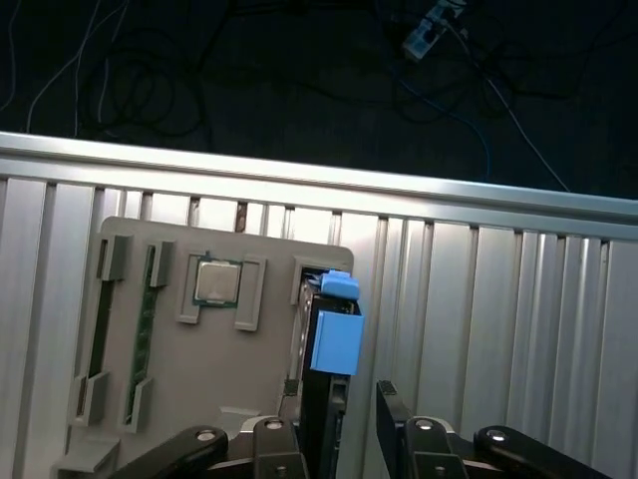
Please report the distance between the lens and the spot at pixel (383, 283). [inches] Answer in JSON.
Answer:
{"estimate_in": 13.1}
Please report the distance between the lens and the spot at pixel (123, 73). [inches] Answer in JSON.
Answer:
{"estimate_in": 44.7}
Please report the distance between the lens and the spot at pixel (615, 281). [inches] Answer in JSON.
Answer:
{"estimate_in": 13.4}
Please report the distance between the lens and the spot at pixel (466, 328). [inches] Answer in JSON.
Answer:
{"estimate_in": 13.2}
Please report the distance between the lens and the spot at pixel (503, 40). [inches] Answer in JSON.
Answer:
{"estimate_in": 46.3}
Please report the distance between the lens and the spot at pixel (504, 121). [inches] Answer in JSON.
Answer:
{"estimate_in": 46.4}
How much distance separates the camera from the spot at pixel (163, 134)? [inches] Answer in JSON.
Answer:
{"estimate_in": 44.6}
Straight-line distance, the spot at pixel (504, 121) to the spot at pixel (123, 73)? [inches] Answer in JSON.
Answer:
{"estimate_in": 44.7}
